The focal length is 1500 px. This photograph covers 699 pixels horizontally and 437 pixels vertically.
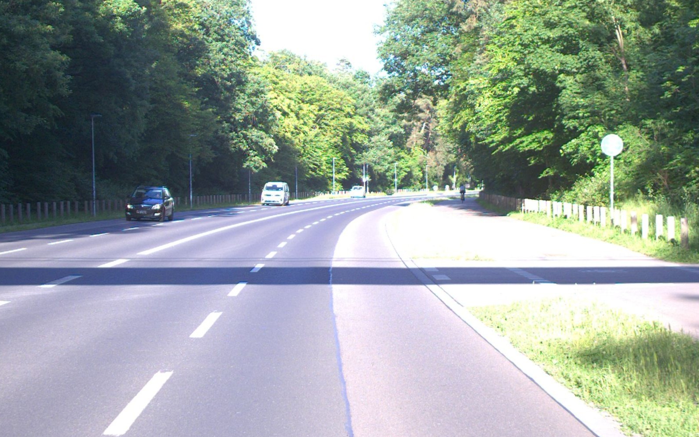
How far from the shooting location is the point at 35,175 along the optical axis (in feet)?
246

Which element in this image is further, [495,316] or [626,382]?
[495,316]

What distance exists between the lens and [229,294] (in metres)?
21.5

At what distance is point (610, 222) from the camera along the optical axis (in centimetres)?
4631

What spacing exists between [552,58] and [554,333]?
139 feet

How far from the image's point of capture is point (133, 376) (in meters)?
12.2

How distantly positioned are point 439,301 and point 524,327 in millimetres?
4231

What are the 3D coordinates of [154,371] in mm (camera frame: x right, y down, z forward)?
(-1626, 1264, 12497)

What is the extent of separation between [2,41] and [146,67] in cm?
2338

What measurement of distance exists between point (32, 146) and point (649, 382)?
224 ft

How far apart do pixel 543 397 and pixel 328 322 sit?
6150 mm

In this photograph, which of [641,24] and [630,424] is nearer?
[630,424]

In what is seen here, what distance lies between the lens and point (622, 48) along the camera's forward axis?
59609mm

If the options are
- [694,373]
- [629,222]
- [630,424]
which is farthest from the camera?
[629,222]

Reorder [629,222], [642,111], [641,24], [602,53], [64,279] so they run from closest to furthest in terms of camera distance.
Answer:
[64,279] → [629,222] → [642,111] → [602,53] → [641,24]

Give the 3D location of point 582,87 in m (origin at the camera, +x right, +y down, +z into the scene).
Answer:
(8.82, -4.92, 56.81)

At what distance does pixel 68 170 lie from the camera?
76.1 m

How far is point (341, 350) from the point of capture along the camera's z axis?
14305 mm

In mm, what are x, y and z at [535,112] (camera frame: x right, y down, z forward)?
(7955, -4499, 64331)

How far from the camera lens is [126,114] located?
3052 inches

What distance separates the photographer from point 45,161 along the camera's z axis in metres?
76.9

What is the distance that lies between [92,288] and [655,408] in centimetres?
1308

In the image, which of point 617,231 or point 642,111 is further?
point 642,111
